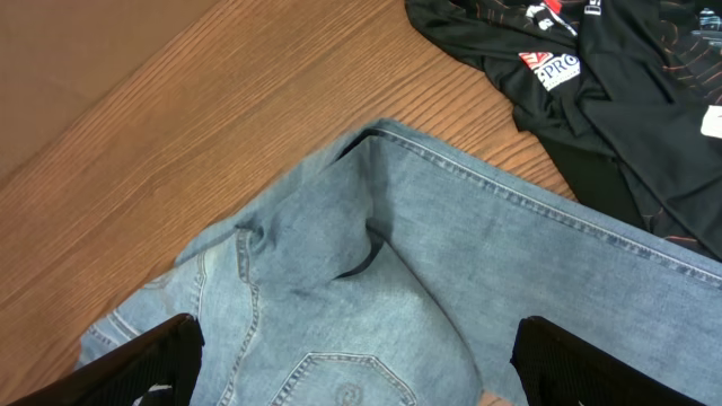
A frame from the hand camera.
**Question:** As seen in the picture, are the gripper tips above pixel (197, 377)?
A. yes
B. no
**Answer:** A.

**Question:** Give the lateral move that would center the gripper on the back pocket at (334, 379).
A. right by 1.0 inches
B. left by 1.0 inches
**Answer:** B.

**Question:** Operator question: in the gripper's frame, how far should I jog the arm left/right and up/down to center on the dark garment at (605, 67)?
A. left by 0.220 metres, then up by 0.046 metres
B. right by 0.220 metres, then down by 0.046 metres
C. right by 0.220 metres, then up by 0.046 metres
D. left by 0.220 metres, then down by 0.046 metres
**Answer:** C.

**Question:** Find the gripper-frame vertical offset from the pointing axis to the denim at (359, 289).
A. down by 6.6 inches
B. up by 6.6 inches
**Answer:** A.

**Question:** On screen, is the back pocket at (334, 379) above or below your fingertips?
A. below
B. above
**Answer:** A.

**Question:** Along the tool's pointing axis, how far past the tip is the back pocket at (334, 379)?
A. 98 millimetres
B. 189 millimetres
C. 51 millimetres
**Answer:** B.

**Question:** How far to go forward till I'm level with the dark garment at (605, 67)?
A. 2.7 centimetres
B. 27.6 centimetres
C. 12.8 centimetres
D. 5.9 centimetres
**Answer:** B.

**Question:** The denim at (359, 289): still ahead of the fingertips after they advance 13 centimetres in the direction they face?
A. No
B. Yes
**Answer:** B.

